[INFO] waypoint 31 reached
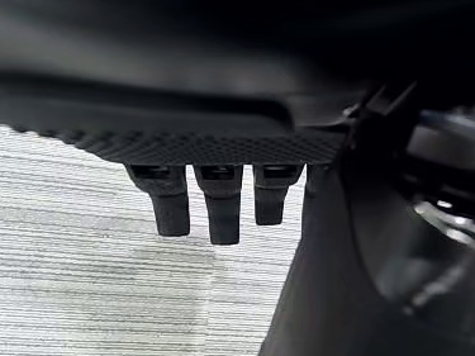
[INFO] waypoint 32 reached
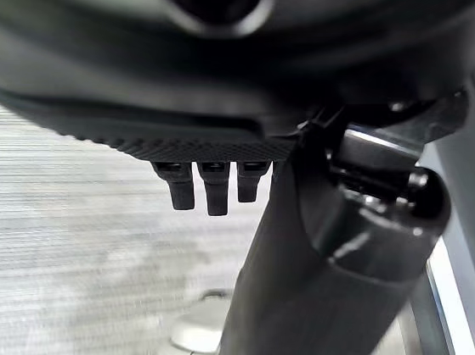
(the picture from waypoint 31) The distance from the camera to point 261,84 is 62 mm.
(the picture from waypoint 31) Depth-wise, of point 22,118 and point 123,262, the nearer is point 22,118.
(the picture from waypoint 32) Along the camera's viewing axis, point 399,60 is 49 mm out.
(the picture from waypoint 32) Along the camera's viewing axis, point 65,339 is 511 mm out.
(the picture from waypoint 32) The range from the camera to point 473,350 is 482 mm.
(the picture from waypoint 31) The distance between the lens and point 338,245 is 63 mm.
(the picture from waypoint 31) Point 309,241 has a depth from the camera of 73 mm.
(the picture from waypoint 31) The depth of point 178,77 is 63 mm.
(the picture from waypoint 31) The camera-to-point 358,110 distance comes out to 65 mm.
